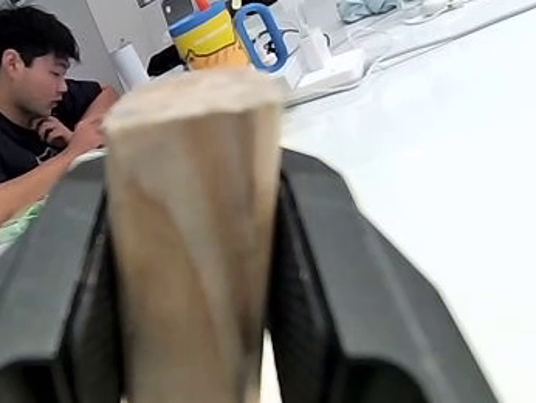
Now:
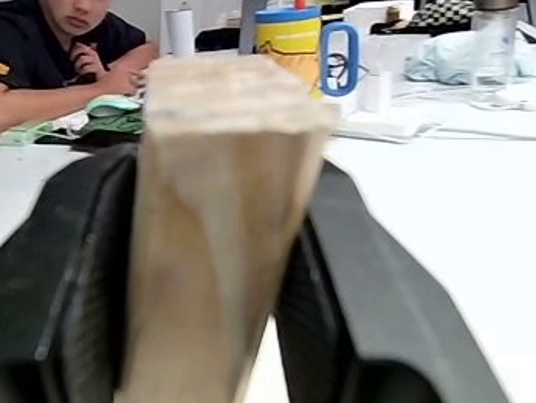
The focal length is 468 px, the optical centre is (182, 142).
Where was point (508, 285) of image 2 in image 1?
[480, 185]
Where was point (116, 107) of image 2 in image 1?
[91, 159]
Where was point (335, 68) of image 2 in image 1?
[267, 46]
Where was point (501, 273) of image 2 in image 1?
[470, 176]
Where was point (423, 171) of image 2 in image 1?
[378, 107]
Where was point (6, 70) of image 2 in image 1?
out of view
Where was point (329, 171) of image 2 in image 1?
on the gripper
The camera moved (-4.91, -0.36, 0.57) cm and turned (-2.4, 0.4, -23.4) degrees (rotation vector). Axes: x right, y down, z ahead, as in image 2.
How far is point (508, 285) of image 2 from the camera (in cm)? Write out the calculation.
Match in image 1: (480, 185)
Lens distortion: small
Corrected for the turn = (480, 185) rotated by (2.4, -0.4, 23.4) degrees = (436, 278)
Shift in x = 436 - 508 = -72 px
Pixels from centre = 436 - 182 = 254 px
Depth = (focal length * move right - pixels from centre * move ahead) / shift = (468 * (-4.91) - 254 * 0.57) / (-72) = (-2297.88 - 144.78) / (-72) = -2442.66 / (-72) = 33.9 cm
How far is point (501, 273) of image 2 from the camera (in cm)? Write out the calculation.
Match in image 1: (470, 176)
Lens distortion: small
Corrected for the turn = (470, 176) rotated by (2.4, -0.4, 23.4) degrees = (431, 266)
Shift in x = 431 - 501 = -70 px
Pixels from centre = 431 - 182 = 249 px
Depth = (focal length * move right - pixels from centre * move ahead) / shift = (468 * (-4.91) - 249 * 0.57) / (-70) = (-2297.88 - 141.93) / (-70) = -2439.81 / (-70) = 34.9 cm
